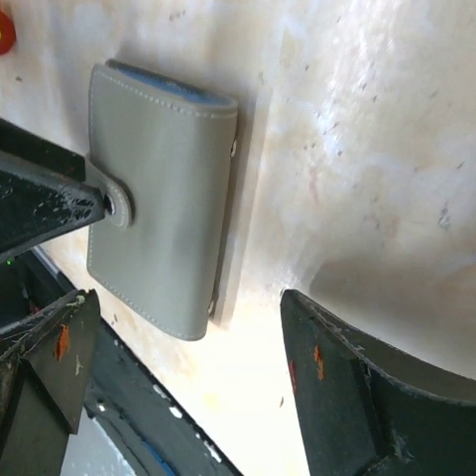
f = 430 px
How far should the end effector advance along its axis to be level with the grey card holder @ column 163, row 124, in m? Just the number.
0.047
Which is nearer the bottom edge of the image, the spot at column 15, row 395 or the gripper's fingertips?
the spot at column 15, row 395
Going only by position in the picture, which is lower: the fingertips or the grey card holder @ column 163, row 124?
the fingertips
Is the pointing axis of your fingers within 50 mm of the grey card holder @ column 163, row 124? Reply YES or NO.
YES
